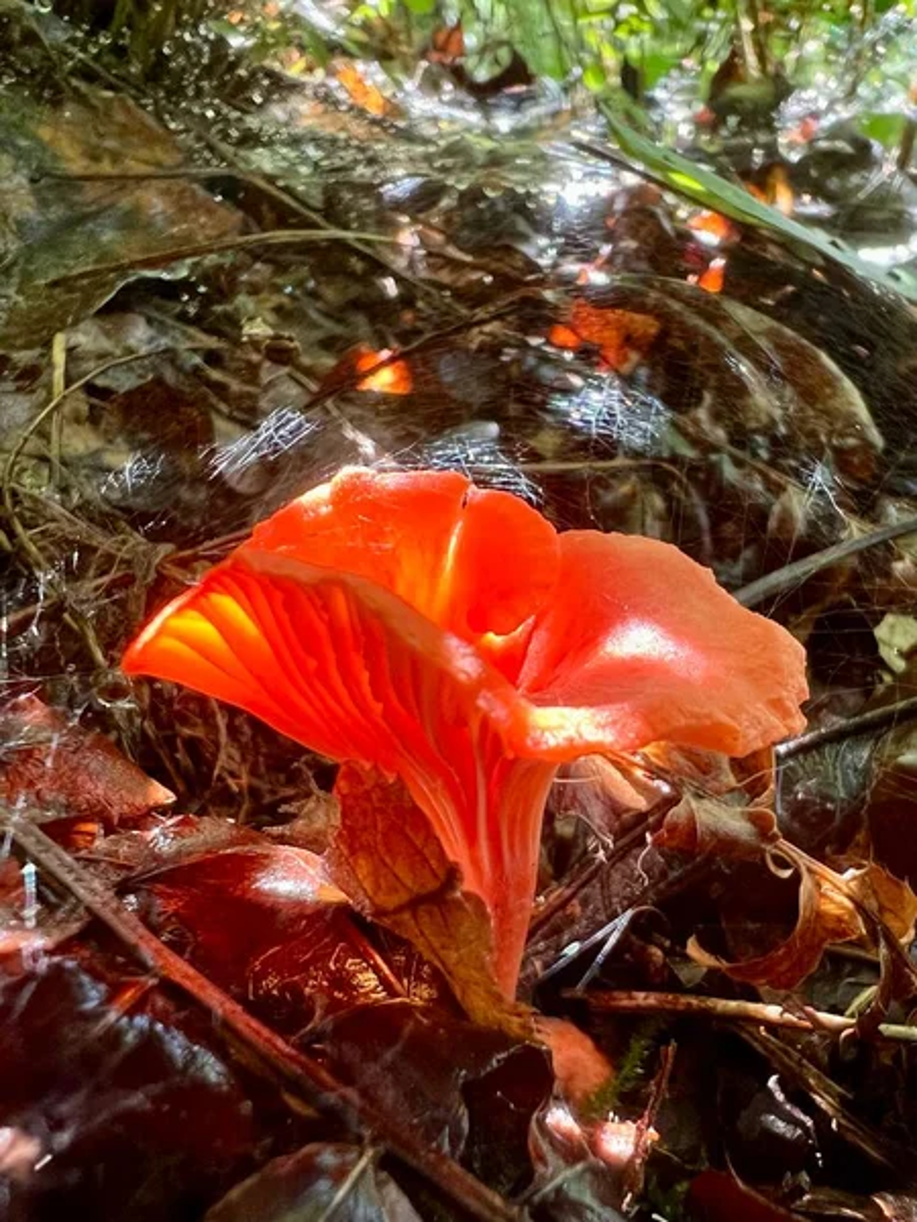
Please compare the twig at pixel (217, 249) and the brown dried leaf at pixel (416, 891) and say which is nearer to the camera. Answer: the brown dried leaf
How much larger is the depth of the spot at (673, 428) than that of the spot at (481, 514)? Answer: 38 mm
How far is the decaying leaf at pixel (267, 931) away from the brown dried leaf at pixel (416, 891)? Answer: 10 mm
